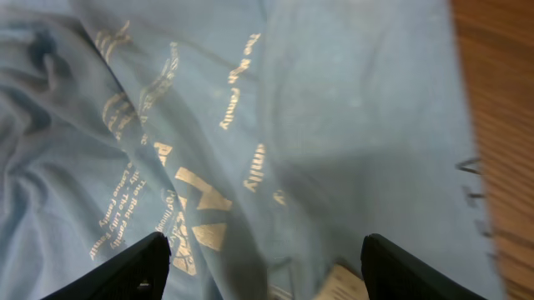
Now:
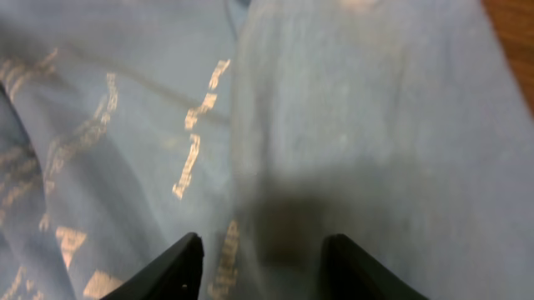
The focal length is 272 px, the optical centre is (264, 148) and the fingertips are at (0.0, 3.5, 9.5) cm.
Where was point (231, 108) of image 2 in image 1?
[259, 70]
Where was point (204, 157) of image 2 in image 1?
[240, 103]
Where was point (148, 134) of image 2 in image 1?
[202, 87]
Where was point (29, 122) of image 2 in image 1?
[121, 76]
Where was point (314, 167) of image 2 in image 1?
[313, 113]
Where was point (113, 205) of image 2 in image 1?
[185, 132]
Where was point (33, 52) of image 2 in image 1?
[113, 25]
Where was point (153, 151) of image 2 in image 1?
[206, 98]
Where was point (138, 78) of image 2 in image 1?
[194, 46]
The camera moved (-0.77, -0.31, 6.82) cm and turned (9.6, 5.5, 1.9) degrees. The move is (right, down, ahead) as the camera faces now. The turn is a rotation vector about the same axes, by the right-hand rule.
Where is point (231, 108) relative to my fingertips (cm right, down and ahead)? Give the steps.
Same point in image 1: (259, 70)
Lens distortion: small, but the shift is too small to rely on once the turn is undone
Estimated depth ≈ 13.7 cm
Right of the camera = (x - centre x) · depth / focal length = (231 - 264) · 13.7 / 272 = -1.7 cm
Down from the camera = (y - centre y) · depth / focal length = (108 - 148) · 13.7 / 272 = -2.0 cm
From the fingertips = (right, down, depth) - fingertips = (-1.7, -2.0, 13.7) - (0.0, 3.5, 9.5) = (-1.7, -5.5, 4.2) cm
Between the fingers? no
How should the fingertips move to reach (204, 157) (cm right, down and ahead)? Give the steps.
Same point in image 1: (240, 103)
Lens distortion: small
Corrected for the turn = (240, 103) rotated by (-9.6, -5.5, -1.9) degrees = (213, 150)
Parallax in x = 213 - 204 = 9 px, too small to triangulate
Estimated depth ≈ 13.0 cm
Right of the camera = (x - centre x) · depth / focal length = (204 - 264) · 13.0 / 272 = -2.9 cm
Down from the camera = (y - centre y) · depth / focal length = (157 - 148) · 13.0 / 272 = 0.4 cm
From the fingertips = (right, down, depth) - fingertips = (-2.9, 0.4, 13.0) - (0.0, 3.5, 9.5) = (-2.9, -3.1, 3.5) cm
Between the fingers? no
